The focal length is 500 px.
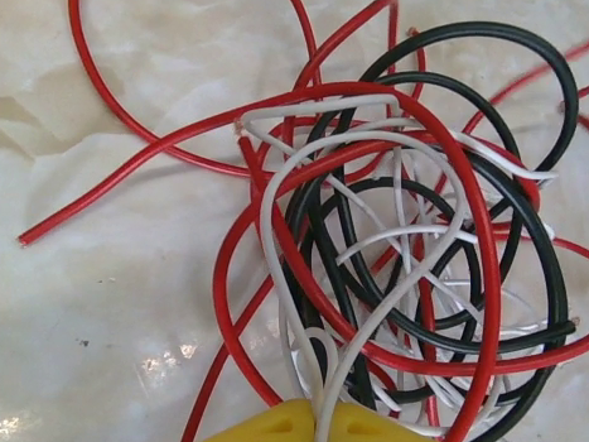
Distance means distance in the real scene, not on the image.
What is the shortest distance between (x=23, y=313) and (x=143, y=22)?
0.101 meters

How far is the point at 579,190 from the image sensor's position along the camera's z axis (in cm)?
23.3

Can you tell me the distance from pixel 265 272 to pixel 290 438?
0.296ft

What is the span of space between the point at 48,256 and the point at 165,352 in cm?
4.2

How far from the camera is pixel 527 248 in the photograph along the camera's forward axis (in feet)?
0.688

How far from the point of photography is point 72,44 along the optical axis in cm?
16.0

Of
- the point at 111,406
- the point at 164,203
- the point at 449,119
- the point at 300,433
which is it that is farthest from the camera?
the point at 449,119

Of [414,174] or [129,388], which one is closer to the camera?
[129,388]

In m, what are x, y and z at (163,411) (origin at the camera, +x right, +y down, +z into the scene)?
(-0.037, 0.054, 0.139)

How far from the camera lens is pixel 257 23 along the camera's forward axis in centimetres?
18.9

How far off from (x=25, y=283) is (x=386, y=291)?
0.109 metres

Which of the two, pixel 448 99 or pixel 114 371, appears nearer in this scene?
pixel 114 371

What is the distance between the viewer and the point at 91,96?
0.158 meters

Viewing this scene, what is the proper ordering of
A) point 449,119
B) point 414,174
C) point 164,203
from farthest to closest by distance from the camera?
point 449,119 > point 414,174 > point 164,203

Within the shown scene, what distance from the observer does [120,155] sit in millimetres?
156

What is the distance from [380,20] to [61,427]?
0.623 ft

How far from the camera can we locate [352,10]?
0.209 metres

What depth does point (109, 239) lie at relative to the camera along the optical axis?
0.483 ft

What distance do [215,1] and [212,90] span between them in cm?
3.6

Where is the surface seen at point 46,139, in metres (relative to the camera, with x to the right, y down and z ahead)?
(-0.073, -0.024, 0.149)

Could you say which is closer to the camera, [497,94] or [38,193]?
[38,193]

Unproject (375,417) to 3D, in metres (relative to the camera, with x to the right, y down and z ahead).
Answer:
(0.014, 0.034, 0.083)

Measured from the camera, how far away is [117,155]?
15.6 cm
